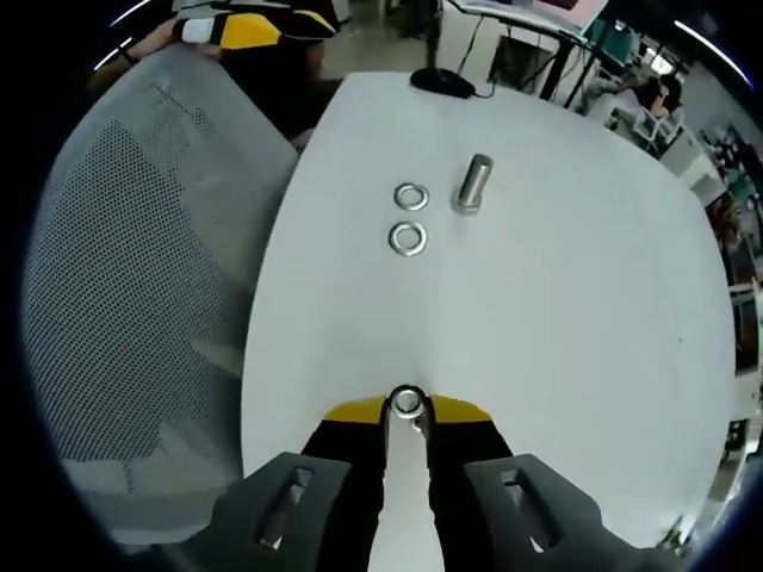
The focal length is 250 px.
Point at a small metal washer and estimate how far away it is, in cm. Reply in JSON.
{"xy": [407, 250], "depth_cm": 22.8}
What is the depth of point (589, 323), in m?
0.209
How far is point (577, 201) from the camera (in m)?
0.261
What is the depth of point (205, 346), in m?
0.181
